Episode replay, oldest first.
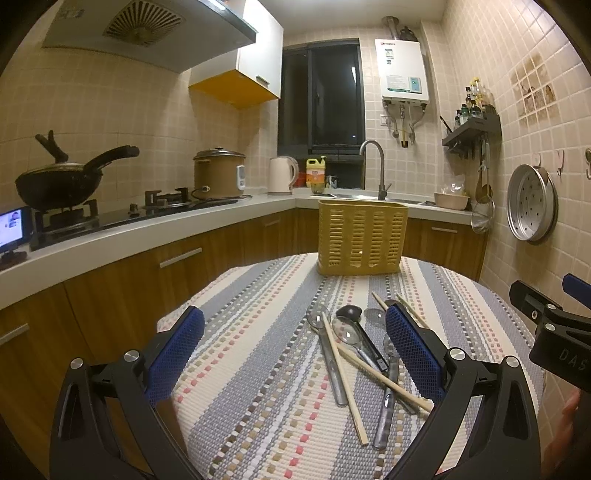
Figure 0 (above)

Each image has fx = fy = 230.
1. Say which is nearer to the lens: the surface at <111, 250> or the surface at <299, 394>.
the surface at <299, 394>
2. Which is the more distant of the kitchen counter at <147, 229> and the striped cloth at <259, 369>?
the kitchen counter
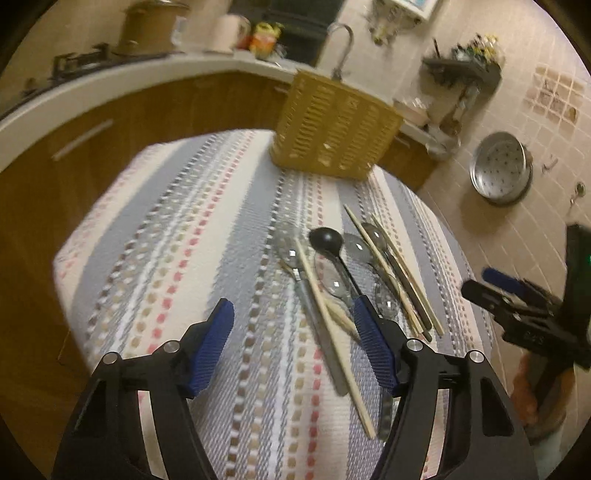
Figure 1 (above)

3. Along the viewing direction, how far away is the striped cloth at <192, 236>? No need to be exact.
8 inches
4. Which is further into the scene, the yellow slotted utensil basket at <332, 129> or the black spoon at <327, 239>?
the yellow slotted utensil basket
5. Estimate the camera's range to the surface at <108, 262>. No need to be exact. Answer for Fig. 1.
6 inches
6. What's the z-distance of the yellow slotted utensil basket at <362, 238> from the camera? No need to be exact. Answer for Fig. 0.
17 inches
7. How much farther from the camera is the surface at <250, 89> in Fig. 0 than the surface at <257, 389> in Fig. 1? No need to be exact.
40 inches
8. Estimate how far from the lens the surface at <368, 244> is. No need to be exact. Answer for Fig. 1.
12 inches
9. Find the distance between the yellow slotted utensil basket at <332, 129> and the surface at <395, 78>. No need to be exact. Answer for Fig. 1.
54 inches
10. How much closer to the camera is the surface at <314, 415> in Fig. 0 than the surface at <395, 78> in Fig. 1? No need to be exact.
37 inches
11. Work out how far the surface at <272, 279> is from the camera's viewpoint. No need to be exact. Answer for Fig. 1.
8 inches
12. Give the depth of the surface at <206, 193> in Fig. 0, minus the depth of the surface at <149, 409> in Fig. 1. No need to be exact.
36 inches
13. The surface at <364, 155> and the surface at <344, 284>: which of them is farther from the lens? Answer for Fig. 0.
the surface at <364, 155>
